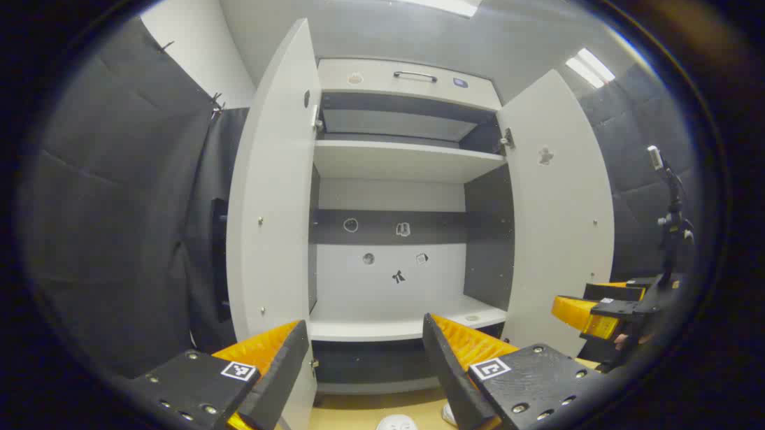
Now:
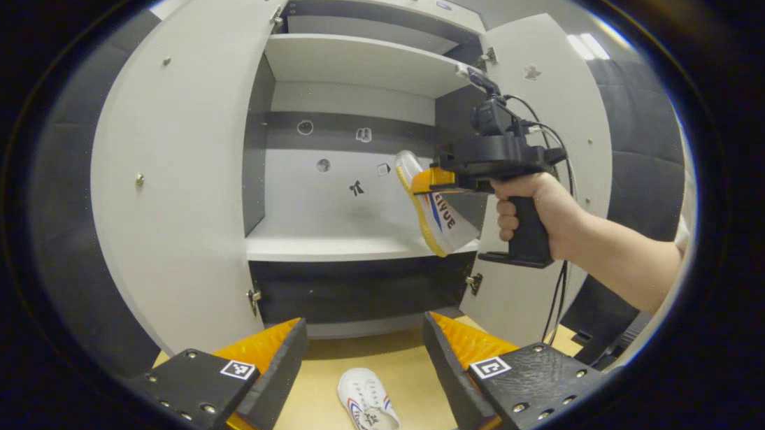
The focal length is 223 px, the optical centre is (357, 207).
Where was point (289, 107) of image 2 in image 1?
[335, 205]
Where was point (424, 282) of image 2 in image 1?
hidden
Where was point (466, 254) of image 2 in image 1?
[495, 326]
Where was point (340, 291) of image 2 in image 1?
[384, 364]
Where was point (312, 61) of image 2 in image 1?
[353, 166]
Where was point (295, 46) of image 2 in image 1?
[336, 151]
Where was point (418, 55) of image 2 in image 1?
[445, 156]
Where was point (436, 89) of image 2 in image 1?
[464, 174]
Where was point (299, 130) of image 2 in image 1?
[346, 227]
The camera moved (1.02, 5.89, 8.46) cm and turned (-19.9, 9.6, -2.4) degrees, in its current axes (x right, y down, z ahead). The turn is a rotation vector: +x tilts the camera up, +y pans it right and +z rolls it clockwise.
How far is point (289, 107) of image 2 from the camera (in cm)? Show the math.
Same point in image 1: (335, 205)
Lens distortion: too large to triangulate
Depth: about 47.6 cm
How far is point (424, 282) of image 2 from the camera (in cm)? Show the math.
Same point in image 1: hidden, so can't triangulate
Depth: about 59.2 cm
